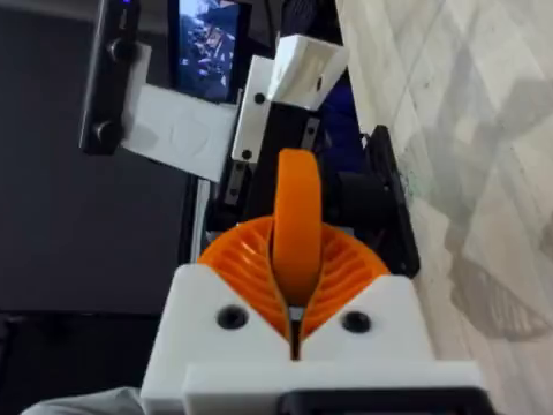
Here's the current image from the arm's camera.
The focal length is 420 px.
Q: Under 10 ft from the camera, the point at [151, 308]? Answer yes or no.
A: Yes
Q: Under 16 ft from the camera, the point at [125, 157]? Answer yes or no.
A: Yes
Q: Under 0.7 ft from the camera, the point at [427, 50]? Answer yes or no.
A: No
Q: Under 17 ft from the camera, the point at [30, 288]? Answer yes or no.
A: Yes
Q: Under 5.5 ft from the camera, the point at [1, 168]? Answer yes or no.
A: No
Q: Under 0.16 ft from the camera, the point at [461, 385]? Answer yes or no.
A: No
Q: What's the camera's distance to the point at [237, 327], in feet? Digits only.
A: 0.4
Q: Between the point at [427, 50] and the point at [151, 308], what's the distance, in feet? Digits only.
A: 7.0
